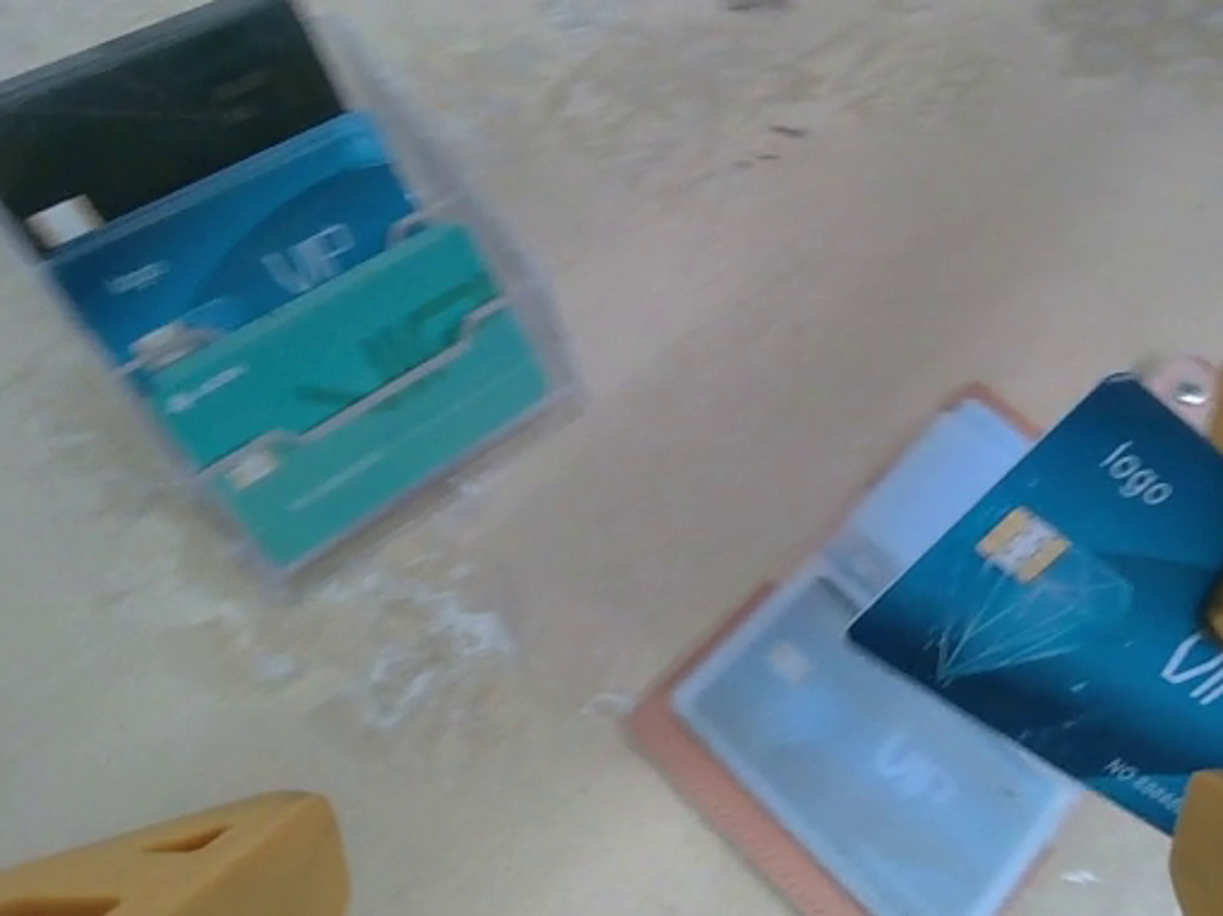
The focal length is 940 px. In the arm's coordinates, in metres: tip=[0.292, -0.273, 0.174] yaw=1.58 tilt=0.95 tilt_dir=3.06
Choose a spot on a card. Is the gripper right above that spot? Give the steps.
Card: at (1087, 604)
Going straight down, the gripper lands at: (670, 911)
Gap right in the image ≈ 0.052 m
Gap up in the image ≈ 0.034 m
Image right, in the arm's axes = (cos(yaw), sin(yaw)) = (cos(1.58), sin(1.58)) = (-0.009, 1.000)
Image up, in the arm's axes = (-sin(yaw), cos(yaw)) = (-1.000, -0.009)
Move = gap right × image right + gap up × image up = 0.052 × (-0.009, 1.000) + 0.034 × (-1.000, -0.009) = (-0.034, 0.052) m
Target = tip + move = (0.292, -0.273) + (-0.034, 0.052) = (0.258, -0.221) m
Distance to move = √((-0.034)² + 0.052²) = 0.062 m
Lined up (within 0.02 m)? 0.062 ≥ 0.02, so no
